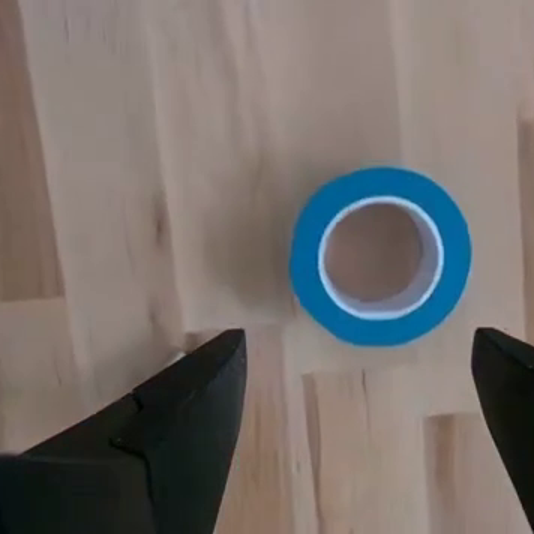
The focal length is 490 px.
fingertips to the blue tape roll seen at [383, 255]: 83 millimetres.
